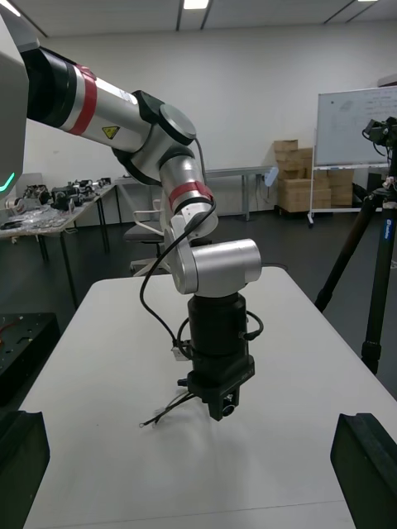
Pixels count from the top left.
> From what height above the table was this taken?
about 0.465 metres
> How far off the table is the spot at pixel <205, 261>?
about 0.324 metres
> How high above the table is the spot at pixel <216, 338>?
about 0.209 metres
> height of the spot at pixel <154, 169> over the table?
about 0.434 metres
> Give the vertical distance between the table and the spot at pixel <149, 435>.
about 0.000 metres
